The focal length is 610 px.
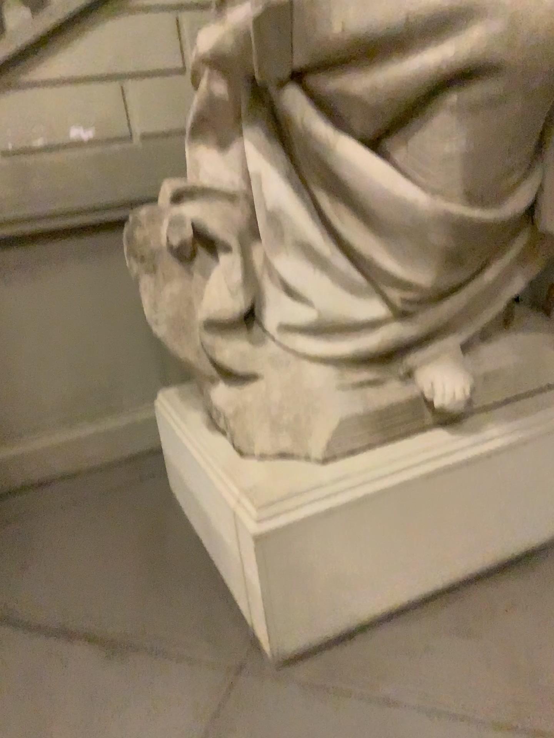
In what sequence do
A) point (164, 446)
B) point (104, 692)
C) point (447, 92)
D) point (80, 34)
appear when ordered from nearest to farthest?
point (447, 92)
point (104, 692)
point (164, 446)
point (80, 34)

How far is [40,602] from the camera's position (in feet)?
7.21

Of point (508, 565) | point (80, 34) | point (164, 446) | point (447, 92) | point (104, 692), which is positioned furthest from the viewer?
point (80, 34)

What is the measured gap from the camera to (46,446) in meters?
3.01

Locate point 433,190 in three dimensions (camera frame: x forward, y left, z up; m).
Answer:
(1.59, -0.41, 0.44)

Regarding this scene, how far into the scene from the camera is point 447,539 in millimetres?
1931

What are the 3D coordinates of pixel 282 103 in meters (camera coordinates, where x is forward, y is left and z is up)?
(1.71, -0.02, 0.72)

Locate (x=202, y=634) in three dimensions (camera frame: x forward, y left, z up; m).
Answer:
(1.95, 0.23, -0.87)

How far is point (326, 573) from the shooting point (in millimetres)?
1771

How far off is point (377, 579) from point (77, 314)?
75.2 inches

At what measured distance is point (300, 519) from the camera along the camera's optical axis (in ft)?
5.60

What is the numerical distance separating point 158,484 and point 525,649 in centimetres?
163

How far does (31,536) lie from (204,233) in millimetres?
1488

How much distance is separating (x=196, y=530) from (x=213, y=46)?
1.70 meters

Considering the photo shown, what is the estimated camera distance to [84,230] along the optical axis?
3012mm

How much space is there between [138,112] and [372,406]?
2.17 m

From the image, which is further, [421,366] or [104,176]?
[104,176]

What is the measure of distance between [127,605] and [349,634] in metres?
0.79

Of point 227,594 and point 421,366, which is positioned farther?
point 227,594

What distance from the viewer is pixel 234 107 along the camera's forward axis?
1974 mm

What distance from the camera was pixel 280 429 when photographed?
6.25 feet

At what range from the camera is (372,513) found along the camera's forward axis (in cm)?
180

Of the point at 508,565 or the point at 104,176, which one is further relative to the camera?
the point at 104,176
